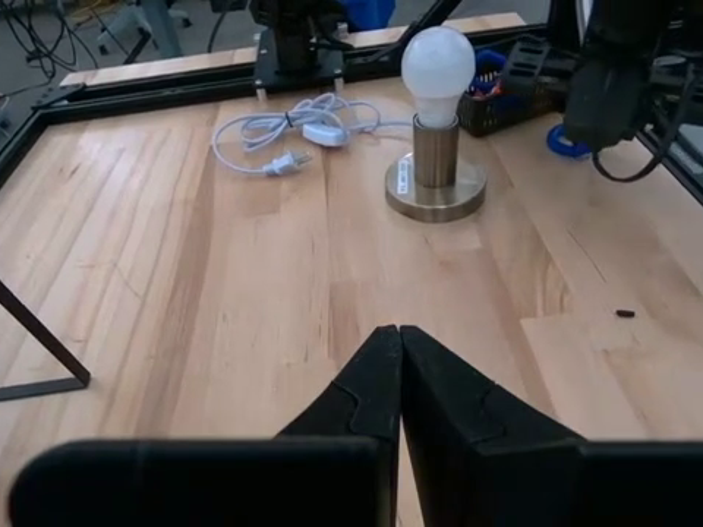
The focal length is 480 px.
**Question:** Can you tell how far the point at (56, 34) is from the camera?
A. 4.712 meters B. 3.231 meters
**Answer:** B.

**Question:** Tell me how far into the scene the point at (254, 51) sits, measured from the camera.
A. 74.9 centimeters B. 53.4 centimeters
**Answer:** A.

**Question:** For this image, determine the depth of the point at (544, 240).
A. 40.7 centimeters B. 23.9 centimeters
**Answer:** A.

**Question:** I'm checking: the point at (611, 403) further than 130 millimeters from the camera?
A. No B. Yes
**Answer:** B.

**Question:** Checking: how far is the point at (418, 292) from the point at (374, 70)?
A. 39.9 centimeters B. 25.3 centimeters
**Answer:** A.

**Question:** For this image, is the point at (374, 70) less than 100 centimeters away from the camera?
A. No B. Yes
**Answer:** B.

